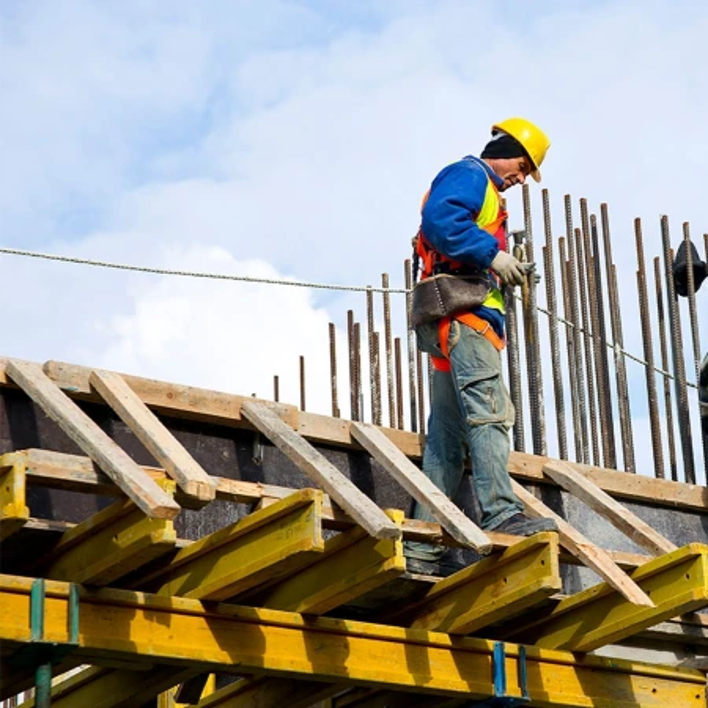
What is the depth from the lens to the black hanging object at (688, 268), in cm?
2317.2
